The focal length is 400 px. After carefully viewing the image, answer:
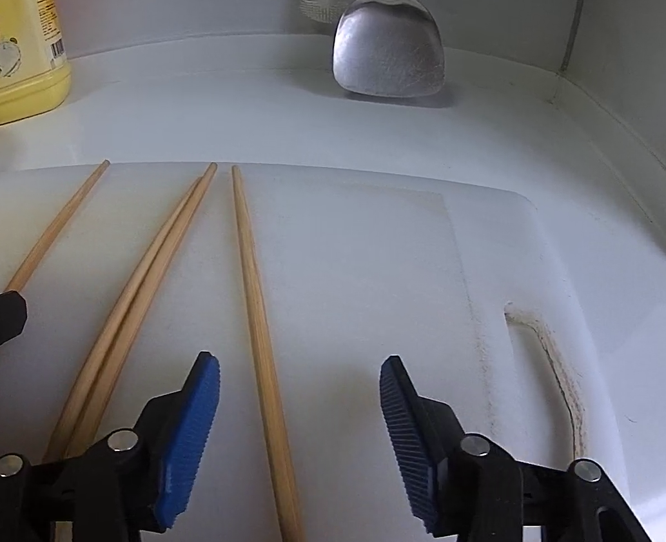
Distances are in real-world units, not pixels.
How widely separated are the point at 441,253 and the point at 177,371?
0.122 m

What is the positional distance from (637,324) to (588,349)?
2.38 inches

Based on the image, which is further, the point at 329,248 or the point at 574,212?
the point at 574,212

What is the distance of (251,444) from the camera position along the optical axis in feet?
0.366

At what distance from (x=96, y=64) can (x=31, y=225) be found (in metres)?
0.281

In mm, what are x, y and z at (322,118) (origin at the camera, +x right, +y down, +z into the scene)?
(-6, -116, 287)

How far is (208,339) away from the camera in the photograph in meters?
0.136

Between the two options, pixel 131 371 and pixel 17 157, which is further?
pixel 17 157

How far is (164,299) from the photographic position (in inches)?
5.72

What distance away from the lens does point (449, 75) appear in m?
0.373

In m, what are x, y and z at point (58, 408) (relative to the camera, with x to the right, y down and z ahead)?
(-0.095, 0.048, 0.108)

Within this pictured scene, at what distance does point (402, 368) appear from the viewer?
0.107 m

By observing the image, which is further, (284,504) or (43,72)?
(43,72)

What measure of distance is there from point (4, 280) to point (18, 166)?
0.520 ft

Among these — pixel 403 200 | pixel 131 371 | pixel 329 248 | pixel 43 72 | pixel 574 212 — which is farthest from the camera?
pixel 43 72

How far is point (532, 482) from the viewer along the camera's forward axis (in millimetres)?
69

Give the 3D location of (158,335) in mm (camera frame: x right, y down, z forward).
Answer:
(-63, 24, 134)

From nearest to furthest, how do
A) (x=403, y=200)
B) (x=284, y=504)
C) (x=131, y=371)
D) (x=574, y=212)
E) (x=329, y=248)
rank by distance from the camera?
(x=284, y=504)
(x=131, y=371)
(x=329, y=248)
(x=403, y=200)
(x=574, y=212)

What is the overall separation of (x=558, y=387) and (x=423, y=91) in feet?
0.860

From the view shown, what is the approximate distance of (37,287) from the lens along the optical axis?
0.143 meters

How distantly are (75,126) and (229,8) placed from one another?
0.190 m

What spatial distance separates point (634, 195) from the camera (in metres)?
0.267

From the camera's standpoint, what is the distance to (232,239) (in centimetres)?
17.1
